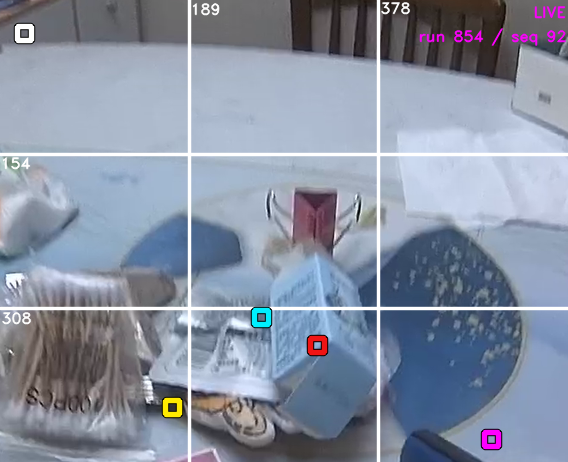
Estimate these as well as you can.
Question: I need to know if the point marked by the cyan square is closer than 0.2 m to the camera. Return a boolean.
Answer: false

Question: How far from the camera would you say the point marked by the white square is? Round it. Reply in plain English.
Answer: It's about 0.95 m away.

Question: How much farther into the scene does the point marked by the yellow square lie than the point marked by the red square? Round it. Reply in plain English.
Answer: Close to 0.04 m.

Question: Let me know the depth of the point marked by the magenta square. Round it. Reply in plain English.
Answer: It's about 0.28 m away.

